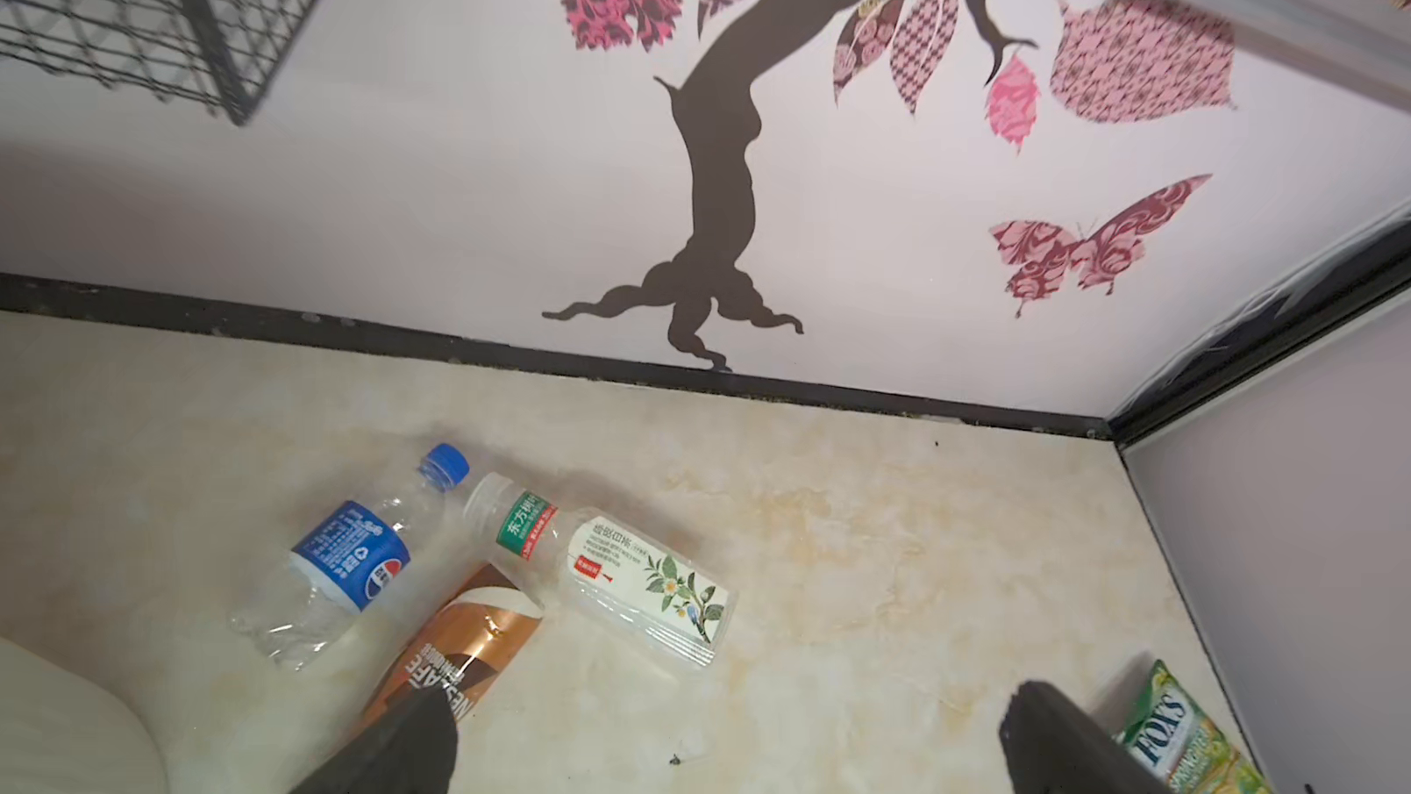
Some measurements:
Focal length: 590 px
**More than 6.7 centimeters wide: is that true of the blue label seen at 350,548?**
No

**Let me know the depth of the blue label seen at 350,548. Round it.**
37 centimeters

